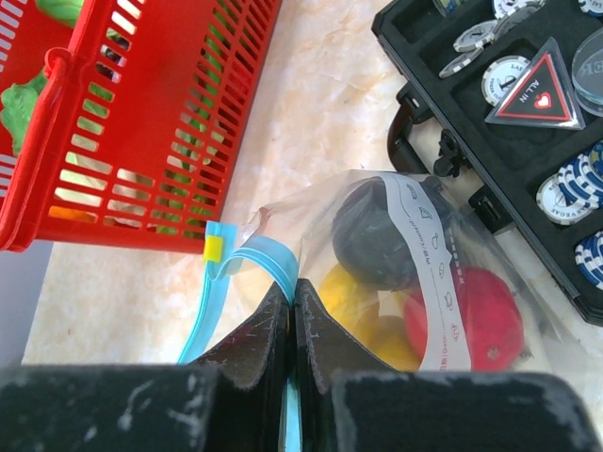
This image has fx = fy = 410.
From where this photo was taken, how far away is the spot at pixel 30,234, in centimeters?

I'd say 30.9cm.

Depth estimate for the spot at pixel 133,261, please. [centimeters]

Roughly 59.0cm from the viewpoint.

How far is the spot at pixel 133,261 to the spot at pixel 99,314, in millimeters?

My estimate is 101mm.

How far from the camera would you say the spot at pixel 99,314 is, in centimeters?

Its depth is about 60.4cm.

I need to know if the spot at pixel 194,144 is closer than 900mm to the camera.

Yep.

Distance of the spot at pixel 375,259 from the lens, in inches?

The camera is 6.8in from the spot at pixel 375,259.

